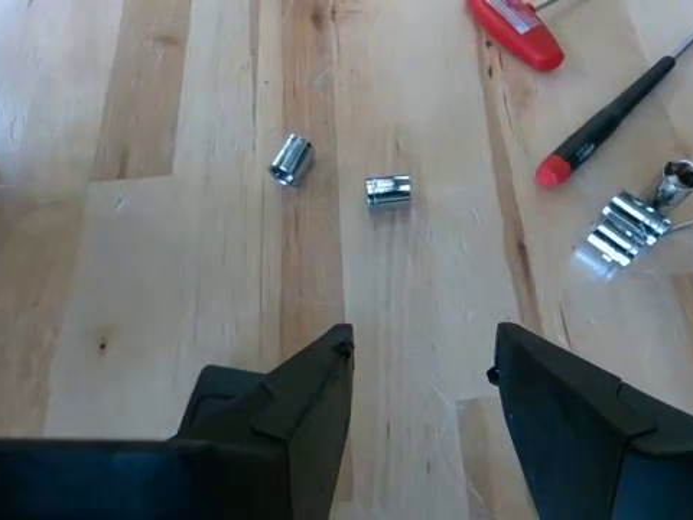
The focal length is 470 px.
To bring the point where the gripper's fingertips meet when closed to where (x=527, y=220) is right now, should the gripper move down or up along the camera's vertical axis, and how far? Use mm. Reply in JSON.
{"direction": "up", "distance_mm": 39}

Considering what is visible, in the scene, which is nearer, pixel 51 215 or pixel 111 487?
pixel 111 487

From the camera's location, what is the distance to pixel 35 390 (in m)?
0.216

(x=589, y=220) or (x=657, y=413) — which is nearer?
(x=657, y=413)

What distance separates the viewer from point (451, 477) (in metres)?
0.181

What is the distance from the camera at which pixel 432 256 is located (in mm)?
218

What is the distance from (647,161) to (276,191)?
0.621 feet

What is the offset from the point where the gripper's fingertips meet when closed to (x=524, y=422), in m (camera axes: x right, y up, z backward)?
(0.014, -0.011, 0.022)

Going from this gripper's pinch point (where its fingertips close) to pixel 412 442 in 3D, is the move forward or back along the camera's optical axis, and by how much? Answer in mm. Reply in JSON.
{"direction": "forward", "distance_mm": 80}

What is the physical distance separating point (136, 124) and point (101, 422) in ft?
0.517

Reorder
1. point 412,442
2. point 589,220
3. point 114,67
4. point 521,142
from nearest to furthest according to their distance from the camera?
point 412,442 < point 589,220 < point 521,142 < point 114,67

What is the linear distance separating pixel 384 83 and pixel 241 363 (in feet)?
0.550

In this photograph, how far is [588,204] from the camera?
219 millimetres

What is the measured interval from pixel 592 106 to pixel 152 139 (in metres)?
0.239

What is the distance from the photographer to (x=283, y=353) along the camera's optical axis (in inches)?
8.22

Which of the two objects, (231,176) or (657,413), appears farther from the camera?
(231,176)

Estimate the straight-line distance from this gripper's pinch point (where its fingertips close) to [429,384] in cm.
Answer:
9.5

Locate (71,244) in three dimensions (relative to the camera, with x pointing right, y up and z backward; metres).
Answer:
(-0.136, 0.007, -0.244)

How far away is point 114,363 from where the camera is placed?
217 mm

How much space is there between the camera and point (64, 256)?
242 mm

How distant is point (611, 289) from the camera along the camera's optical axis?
0.660 feet

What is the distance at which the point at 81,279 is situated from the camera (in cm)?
23.5

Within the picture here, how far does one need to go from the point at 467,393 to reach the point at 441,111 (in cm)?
14.8

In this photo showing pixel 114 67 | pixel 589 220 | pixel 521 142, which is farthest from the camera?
pixel 114 67

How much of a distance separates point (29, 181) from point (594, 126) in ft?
0.965

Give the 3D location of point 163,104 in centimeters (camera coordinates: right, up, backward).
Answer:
(-10.2, 8.8, -27.4)

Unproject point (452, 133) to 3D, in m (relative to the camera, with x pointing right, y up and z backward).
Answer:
(0.056, 0.067, -0.244)
